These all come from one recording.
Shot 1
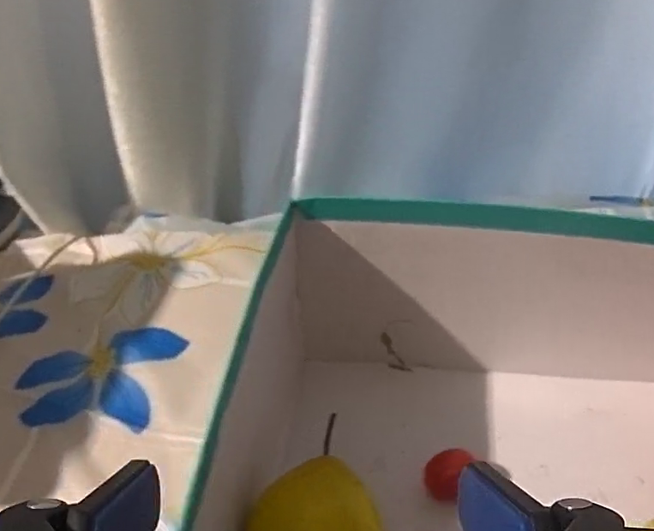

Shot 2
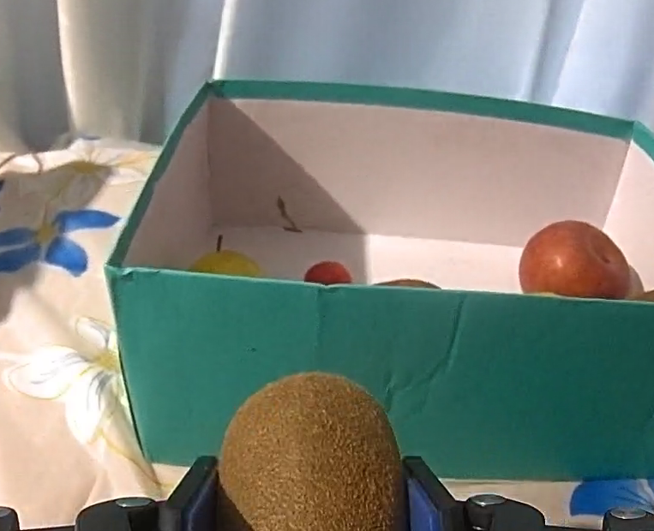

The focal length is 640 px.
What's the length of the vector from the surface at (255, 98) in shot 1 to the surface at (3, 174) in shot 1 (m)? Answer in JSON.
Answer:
{"result_m": 0.193}
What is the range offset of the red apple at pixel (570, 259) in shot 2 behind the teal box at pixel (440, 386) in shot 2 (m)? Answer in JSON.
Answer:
{"result_m": 0.103}
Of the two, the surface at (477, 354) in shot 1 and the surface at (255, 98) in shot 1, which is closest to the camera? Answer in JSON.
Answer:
{"result": "surface at (477, 354) in shot 1"}
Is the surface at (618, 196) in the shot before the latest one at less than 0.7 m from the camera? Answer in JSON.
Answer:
{"result": true}
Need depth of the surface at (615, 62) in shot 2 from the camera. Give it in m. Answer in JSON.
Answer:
{"result_m": 0.589}
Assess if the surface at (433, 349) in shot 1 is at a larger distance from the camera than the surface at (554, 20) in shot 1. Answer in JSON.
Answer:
{"result": false}
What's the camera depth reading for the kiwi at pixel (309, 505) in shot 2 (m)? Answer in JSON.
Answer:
{"result_m": 0.109}
